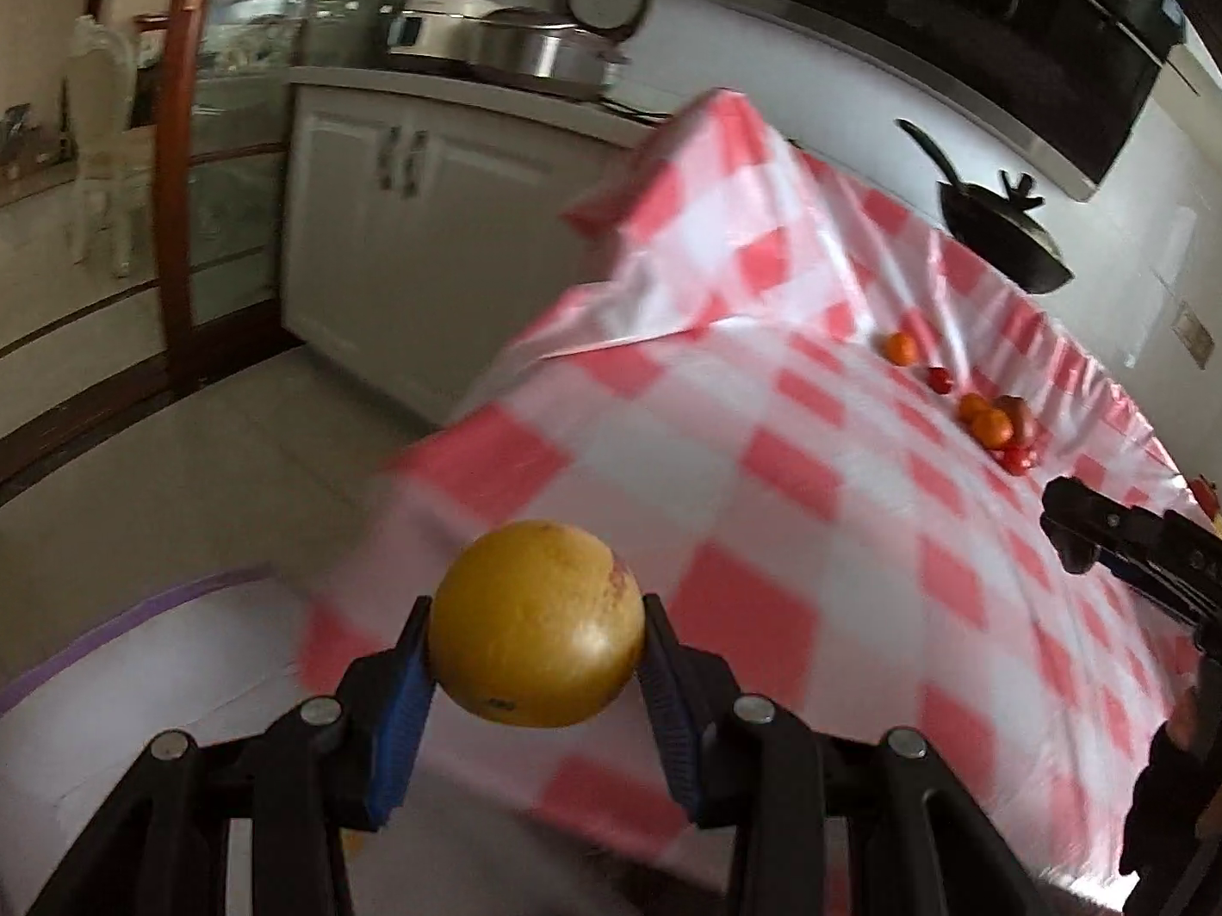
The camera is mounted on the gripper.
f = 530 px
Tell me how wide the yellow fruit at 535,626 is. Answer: 42 millimetres.
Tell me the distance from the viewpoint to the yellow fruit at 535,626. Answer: 94 millimetres.
